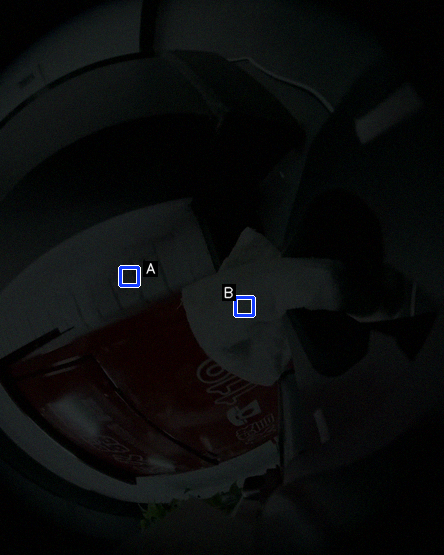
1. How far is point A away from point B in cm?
30.5 centimetres.
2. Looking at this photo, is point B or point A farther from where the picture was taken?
Point A.
